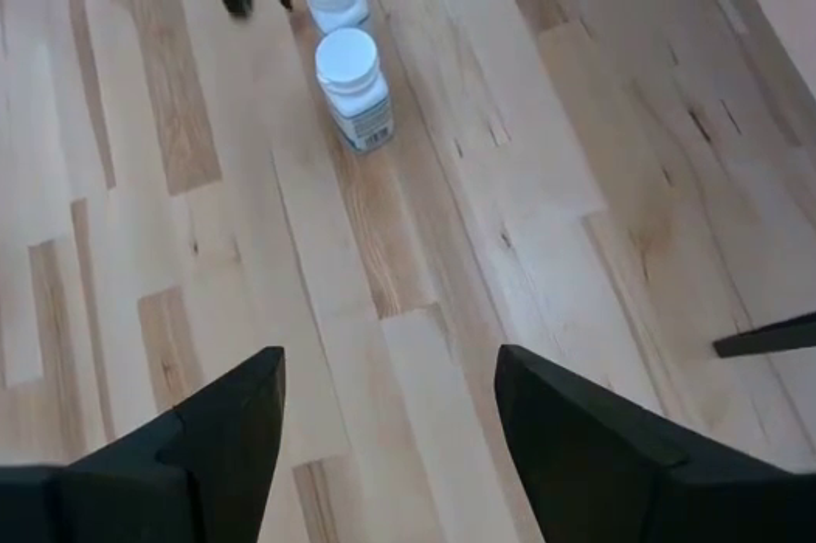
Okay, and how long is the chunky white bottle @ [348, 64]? It measures roughly 3.4 in.
